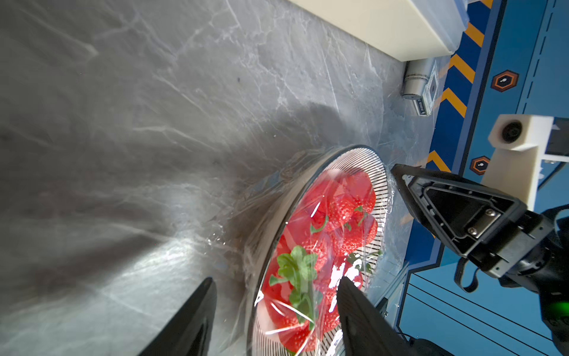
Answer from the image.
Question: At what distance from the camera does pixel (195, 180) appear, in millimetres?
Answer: 111 mm

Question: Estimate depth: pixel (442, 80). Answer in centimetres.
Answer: 48.7 cm

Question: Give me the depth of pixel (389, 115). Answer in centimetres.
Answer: 29.1 cm

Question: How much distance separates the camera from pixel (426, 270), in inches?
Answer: 24.5 in

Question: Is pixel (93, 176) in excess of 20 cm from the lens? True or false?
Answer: false

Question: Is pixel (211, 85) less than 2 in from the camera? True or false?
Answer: false

